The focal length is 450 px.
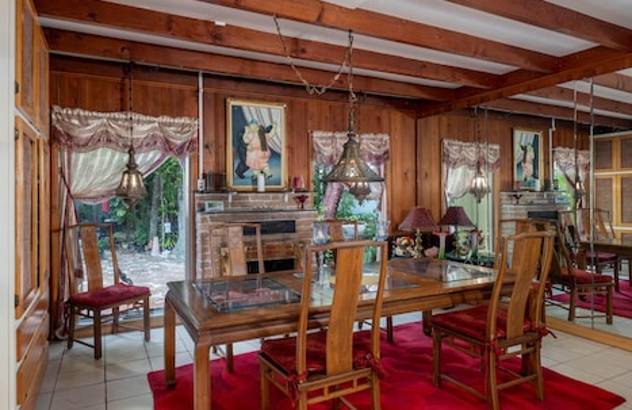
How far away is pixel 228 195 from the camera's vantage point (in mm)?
4761

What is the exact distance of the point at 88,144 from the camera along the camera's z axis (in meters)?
4.34

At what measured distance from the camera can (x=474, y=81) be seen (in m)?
4.89

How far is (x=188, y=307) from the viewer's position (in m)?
2.31

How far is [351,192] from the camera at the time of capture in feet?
17.5

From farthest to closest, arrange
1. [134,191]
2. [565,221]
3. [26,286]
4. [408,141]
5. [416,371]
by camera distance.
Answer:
[408,141] → [565,221] → [134,191] → [416,371] → [26,286]

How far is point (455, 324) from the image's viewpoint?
2787 mm

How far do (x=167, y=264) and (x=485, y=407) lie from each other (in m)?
3.54

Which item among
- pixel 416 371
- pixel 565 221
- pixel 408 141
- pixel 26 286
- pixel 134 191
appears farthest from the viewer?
pixel 408 141

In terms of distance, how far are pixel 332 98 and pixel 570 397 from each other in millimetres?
4057

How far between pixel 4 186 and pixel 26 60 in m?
0.97

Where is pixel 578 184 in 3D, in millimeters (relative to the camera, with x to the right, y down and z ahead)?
(2910, -220, 4889)

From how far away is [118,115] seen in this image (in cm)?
447

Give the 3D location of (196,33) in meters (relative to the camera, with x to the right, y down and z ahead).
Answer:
(-0.93, -1.34, 3.60)

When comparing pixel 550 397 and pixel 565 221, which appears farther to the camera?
pixel 565 221

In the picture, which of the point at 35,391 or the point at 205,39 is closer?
the point at 35,391

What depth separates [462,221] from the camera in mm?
5514

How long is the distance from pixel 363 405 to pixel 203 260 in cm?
254

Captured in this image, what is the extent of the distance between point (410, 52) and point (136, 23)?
244 centimetres

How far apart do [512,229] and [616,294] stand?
5.22 feet

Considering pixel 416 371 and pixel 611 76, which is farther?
pixel 611 76

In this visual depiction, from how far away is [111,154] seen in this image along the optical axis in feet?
14.8

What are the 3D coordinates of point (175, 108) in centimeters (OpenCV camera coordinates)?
(-147, -100, 476)
